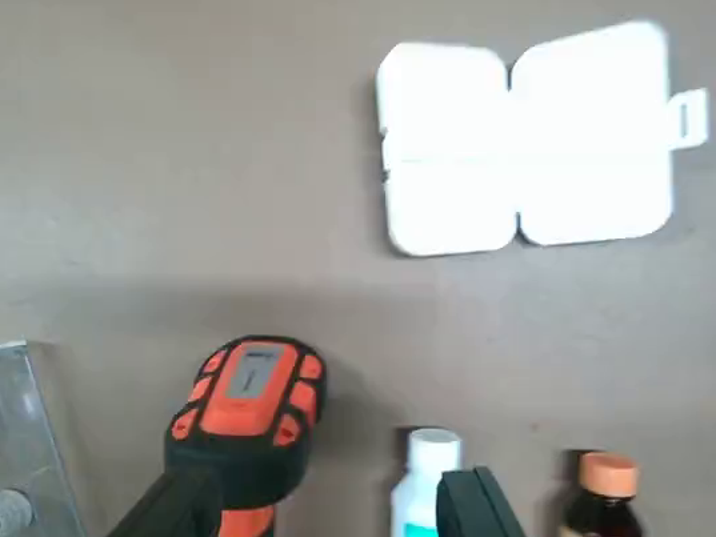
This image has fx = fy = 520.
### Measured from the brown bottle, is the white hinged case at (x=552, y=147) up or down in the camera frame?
up

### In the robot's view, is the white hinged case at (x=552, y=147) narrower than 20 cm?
Yes.

